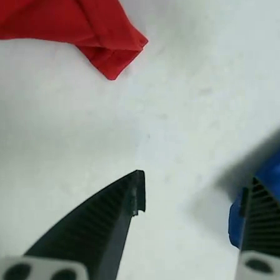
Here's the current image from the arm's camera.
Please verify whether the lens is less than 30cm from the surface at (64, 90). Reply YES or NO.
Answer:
YES
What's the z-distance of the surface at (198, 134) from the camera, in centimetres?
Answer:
18.4cm
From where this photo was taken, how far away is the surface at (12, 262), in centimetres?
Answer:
7.6cm
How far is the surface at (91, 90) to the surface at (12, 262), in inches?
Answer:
4.6in
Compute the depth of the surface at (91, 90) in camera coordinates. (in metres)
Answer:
0.176m
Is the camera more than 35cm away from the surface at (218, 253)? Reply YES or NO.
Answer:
NO
